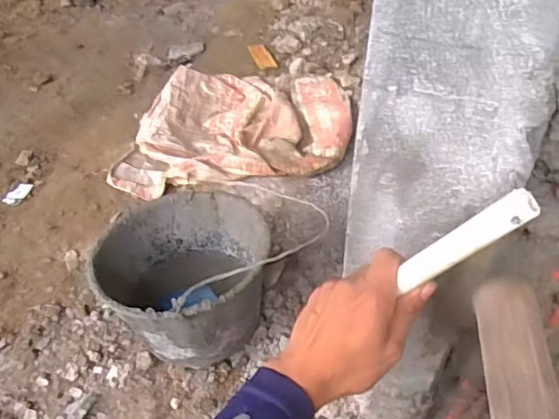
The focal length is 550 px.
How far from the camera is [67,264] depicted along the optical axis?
0.985m

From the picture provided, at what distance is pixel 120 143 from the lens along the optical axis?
3.875ft

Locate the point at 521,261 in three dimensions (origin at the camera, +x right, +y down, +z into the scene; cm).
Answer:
(21.4, 4.6, 48.3)

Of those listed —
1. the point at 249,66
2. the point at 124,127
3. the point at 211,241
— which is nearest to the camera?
the point at 211,241

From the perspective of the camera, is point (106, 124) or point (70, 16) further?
point (70, 16)

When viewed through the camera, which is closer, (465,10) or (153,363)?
(465,10)

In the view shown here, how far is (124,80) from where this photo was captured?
1365 millimetres

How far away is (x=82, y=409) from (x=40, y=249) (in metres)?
0.340

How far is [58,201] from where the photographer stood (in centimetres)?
109.9

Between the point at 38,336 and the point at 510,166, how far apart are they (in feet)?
2.540

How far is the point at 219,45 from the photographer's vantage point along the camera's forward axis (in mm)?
1468

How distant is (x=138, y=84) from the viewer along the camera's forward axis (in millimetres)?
1361

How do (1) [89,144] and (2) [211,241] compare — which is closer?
(2) [211,241]

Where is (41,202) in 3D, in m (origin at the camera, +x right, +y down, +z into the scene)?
(-0.482, -0.013, 1.102)

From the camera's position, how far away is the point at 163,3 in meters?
1.661

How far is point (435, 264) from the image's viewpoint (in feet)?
1.300

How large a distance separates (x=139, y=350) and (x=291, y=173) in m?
0.437

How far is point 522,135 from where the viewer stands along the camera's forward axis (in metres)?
0.367

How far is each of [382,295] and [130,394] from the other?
539 millimetres

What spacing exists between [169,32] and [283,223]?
32.06 inches

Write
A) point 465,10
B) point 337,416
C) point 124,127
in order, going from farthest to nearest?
1. point 124,127
2. point 337,416
3. point 465,10

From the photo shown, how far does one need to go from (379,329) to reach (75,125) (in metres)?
1.035

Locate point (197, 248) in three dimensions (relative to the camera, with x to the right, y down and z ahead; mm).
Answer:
(-138, 65, 919)
